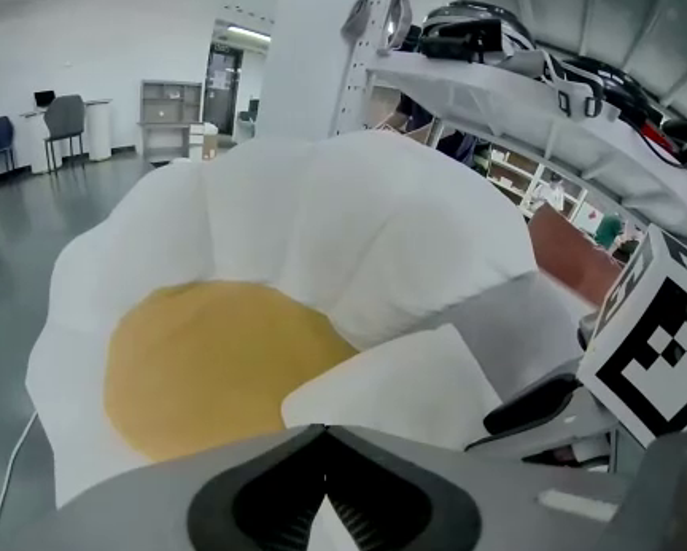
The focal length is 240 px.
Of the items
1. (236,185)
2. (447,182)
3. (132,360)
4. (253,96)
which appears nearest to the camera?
(132,360)

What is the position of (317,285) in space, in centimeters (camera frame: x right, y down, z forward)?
(-5.0, 1.9, 45.7)

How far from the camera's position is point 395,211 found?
0.407m

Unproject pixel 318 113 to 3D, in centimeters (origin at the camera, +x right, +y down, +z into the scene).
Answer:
(-5.7, -42.8, 58.6)

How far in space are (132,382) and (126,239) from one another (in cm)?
27.3

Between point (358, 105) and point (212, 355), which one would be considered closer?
point (212, 355)

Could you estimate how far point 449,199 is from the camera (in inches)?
15.12

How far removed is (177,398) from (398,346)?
0.278 meters

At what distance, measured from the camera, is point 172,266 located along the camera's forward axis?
1.253 feet

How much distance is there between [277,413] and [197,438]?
10.0cm

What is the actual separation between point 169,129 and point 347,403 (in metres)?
4.071

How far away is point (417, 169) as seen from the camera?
41.9 centimetres

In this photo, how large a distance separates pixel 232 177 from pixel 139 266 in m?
0.254

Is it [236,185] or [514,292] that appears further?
[236,185]

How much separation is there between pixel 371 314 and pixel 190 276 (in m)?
0.341

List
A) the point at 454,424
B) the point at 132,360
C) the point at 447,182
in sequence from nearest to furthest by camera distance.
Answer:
the point at 454,424
the point at 132,360
the point at 447,182

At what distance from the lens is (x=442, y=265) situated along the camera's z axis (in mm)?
356

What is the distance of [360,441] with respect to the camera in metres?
0.077

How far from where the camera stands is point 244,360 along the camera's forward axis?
1.005ft

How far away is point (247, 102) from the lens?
3941mm

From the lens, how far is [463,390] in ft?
0.734

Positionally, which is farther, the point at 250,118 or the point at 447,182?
the point at 250,118

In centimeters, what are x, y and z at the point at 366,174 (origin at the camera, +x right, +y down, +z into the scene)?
(4.4, -18.7, 43.8)
